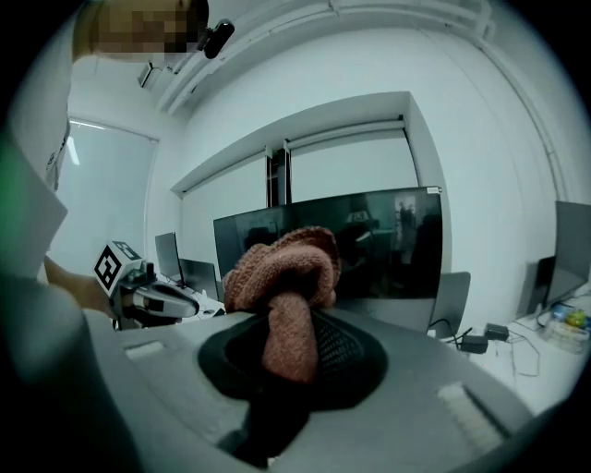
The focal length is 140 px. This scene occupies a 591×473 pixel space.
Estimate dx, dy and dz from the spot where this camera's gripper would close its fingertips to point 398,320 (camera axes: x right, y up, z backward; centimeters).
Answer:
(21.9, -12.3, -11.9)

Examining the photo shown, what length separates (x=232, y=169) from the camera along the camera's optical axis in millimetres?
983

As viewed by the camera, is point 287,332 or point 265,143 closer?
point 287,332

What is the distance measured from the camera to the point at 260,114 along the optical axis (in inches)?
27.35

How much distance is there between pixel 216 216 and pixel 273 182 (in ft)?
1.839

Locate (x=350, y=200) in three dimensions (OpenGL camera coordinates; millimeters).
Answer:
(105, 69, -257)

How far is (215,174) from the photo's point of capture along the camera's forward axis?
1075 mm

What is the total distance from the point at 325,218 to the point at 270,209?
0.143 metres

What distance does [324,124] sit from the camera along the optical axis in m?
0.662

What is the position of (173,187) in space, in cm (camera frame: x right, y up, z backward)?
(-139.8, 54.0, -122.8)

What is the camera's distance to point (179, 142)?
127.9cm

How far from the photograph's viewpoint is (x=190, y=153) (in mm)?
1066

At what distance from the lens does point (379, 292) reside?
0.242 m

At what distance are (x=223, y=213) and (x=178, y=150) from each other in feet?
4.217

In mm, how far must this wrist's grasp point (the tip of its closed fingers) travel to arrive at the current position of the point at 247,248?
307

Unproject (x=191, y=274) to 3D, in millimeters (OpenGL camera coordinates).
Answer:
(-806, -302, -902)

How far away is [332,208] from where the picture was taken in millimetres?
274

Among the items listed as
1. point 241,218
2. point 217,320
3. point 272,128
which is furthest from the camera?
point 272,128

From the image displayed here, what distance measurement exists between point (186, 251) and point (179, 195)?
0.693 metres

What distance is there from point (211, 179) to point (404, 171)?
4.726 ft

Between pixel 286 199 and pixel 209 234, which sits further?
pixel 209 234

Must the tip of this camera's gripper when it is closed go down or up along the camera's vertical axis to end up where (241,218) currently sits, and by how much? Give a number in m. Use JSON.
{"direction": "up", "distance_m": 0.103}

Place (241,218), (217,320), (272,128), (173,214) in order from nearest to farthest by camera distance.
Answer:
(217,320)
(241,218)
(272,128)
(173,214)

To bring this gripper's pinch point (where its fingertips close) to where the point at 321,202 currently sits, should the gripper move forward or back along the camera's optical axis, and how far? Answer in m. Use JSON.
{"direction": "forward", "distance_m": 0.177}

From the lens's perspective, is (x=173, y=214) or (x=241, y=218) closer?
(x=241, y=218)

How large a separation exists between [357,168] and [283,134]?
493 millimetres

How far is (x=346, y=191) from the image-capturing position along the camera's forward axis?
2.295ft
